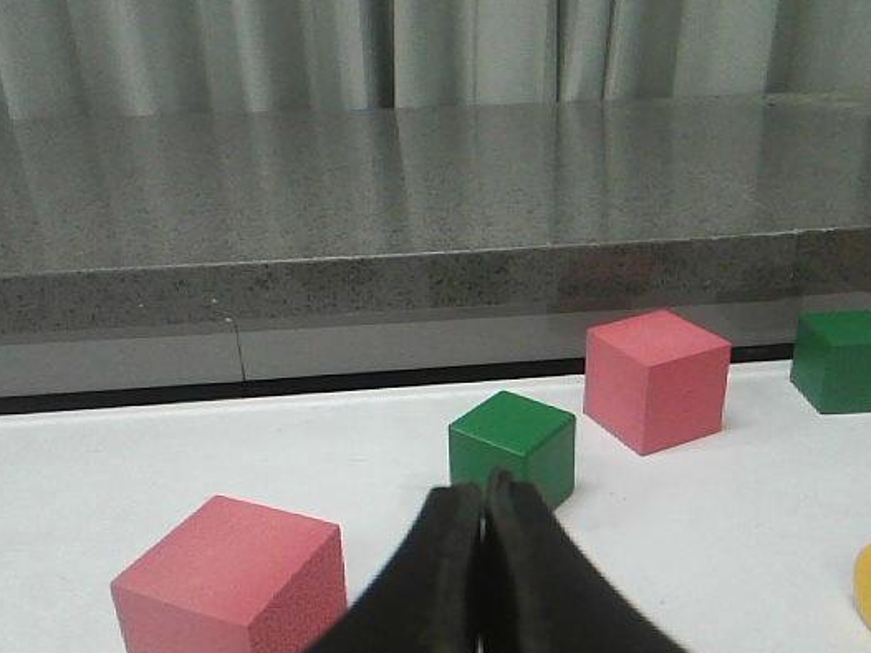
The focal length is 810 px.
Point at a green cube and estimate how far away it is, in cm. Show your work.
Position in the image: (850, 357)
Edges: (849, 312), (849, 411)
Apparent span = 411 - 312 = 99 px
Actual span ≈ 6.4 cm
Depth = focal length * actual span / apparent span = 810 * 6.4 / 99 = 52.4 cm
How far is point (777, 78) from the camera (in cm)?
104.5
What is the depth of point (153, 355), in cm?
52.6
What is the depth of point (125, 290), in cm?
49.8
